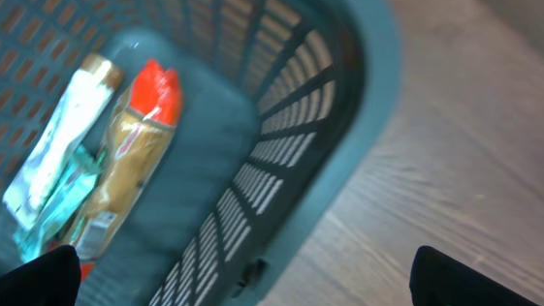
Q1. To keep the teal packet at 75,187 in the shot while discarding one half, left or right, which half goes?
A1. Right.

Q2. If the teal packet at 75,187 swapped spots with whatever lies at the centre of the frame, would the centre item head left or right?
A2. Left.

